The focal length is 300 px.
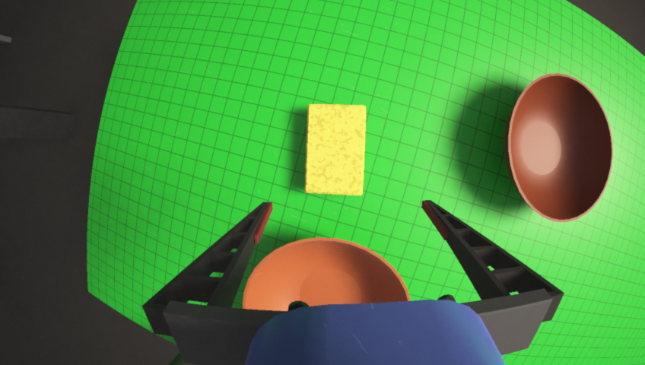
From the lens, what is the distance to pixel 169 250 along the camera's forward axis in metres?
0.379

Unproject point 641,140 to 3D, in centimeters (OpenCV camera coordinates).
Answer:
(50.8, -6.7, 27.8)

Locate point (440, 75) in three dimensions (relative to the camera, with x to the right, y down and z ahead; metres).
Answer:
(0.138, -0.126, 0.318)

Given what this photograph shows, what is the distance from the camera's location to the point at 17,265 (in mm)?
1272

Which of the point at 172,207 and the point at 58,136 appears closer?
the point at 172,207

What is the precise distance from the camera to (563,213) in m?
0.269

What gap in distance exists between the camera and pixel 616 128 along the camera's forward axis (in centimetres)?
28.6

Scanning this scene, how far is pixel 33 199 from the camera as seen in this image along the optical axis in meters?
1.177

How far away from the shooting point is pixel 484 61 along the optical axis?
30.9 centimetres

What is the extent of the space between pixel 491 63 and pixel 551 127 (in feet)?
0.371

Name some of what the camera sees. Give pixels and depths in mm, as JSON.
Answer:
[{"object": "sponge", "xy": [335, 149], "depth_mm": 314}, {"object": "bowl", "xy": [322, 276], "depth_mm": 350}]

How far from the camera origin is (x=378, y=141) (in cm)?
33.4

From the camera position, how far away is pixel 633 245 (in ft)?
0.958

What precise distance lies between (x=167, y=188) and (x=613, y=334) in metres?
0.783

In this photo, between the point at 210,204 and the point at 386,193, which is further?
the point at 210,204

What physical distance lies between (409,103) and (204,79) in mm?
259

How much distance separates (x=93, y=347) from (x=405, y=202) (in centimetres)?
191.7

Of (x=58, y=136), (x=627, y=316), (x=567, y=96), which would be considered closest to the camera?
(x=567, y=96)
